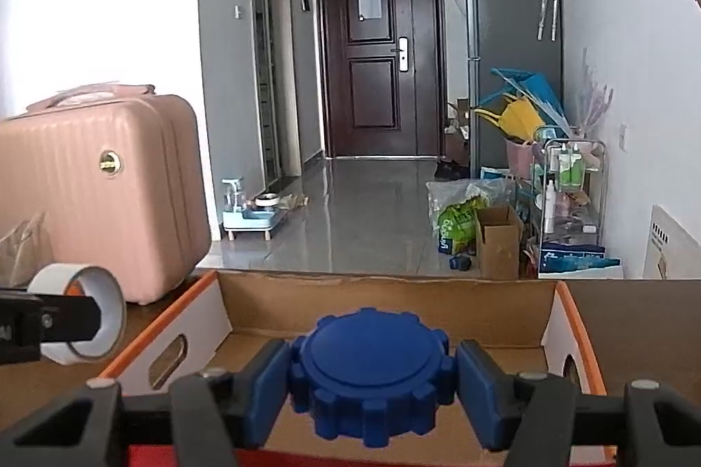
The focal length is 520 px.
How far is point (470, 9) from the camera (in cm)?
274.8
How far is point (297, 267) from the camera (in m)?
2.667
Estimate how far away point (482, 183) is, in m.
2.765
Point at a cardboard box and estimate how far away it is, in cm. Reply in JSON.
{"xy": [500, 227], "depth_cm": 221.8}
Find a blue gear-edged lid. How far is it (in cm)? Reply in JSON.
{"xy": [373, 375], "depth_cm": 12.3}
